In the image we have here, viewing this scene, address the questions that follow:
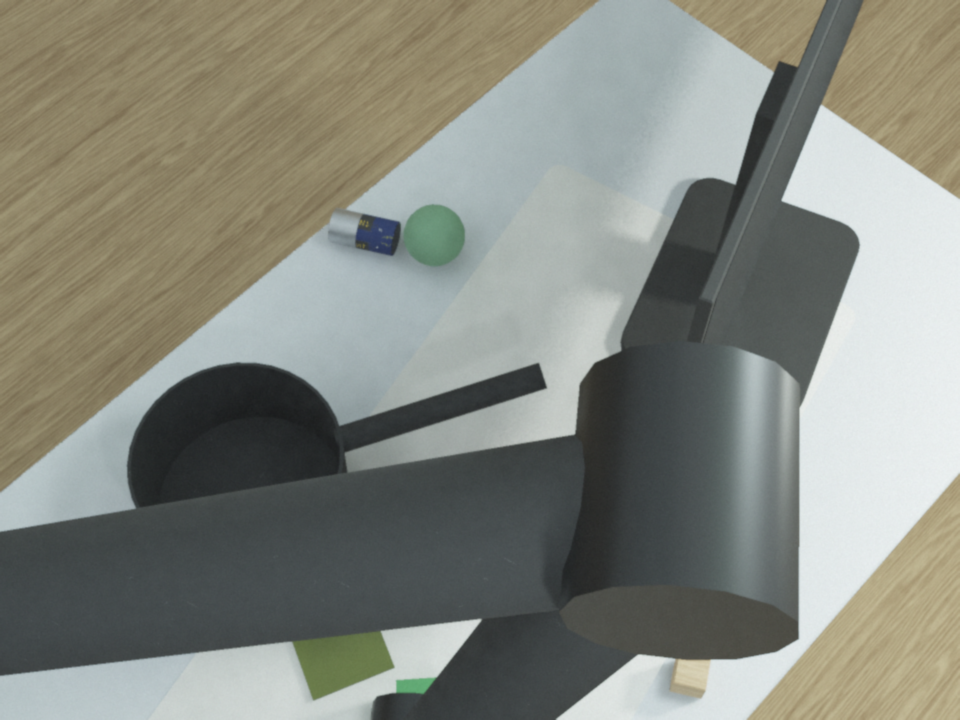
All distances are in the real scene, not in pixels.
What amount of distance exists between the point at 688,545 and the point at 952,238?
0.975 metres

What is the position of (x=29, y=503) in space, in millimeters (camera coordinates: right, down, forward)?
(-382, 122, 1141)

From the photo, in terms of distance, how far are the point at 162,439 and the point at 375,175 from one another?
1021 millimetres

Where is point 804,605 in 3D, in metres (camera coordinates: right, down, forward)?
(0.265, 0.201, 1.099)

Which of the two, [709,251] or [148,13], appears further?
[148,13]

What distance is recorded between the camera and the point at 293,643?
1.081 metres

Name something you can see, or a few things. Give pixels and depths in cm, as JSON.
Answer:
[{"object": "monitor", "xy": [793, 248], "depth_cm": 124.9}, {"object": "ball", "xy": [434, 235], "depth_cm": 120.7}]

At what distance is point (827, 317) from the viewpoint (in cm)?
121.5

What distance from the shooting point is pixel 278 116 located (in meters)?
2.123

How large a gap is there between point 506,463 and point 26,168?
1.815 metres

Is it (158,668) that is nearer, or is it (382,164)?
(158,668)

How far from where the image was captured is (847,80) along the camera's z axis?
215.8 cm

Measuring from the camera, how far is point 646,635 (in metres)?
0.425

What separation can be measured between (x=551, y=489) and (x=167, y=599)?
0.486 feet

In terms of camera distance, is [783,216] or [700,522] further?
[783,216]

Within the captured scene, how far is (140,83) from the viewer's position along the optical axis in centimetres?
215.5

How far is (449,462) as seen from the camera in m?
0.451

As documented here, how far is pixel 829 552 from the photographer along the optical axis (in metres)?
1.121
